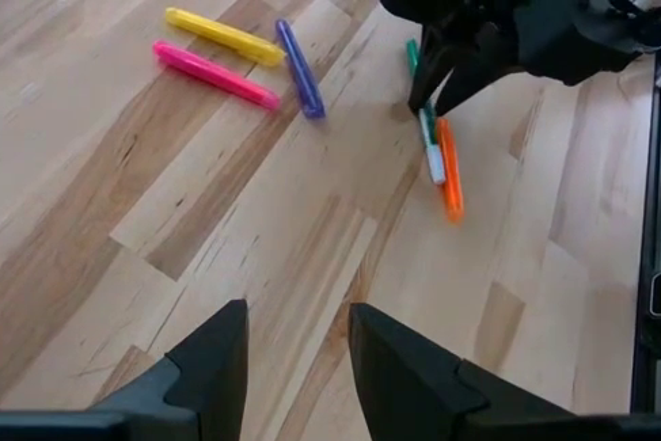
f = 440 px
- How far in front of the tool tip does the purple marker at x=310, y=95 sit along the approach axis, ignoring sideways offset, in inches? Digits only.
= 9.2
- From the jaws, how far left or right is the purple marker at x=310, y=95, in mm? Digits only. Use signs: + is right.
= 20
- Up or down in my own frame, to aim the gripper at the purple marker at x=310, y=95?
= up
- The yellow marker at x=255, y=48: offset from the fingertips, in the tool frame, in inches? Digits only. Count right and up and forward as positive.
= -0.7, 3.3, 9.6
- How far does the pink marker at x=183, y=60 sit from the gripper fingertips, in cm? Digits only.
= 23.3
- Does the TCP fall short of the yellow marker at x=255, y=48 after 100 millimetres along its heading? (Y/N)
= Y.
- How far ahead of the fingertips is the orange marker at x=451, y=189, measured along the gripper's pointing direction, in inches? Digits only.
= 8.8
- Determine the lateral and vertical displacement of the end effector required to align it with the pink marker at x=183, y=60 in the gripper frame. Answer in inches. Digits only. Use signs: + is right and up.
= -2.5, 2.9
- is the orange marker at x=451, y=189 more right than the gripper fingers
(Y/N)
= Y.
